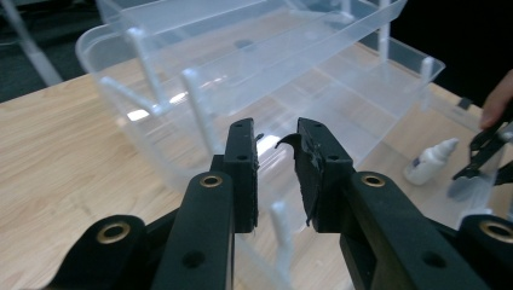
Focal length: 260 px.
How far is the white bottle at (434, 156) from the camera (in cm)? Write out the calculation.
True span ≈ 8.0 cm
Edge pixels: (410, 181), (453, 138)
Span in pixels = √((453 − 410)² + (181 − 138)²) = 61 px
Depth = focal length × true span ÷ span in pixels = 260 × 8.0 ÷ 61 = 34.1 cm
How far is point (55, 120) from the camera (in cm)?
35.8
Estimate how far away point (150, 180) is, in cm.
32.1
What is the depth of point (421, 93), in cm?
34.0
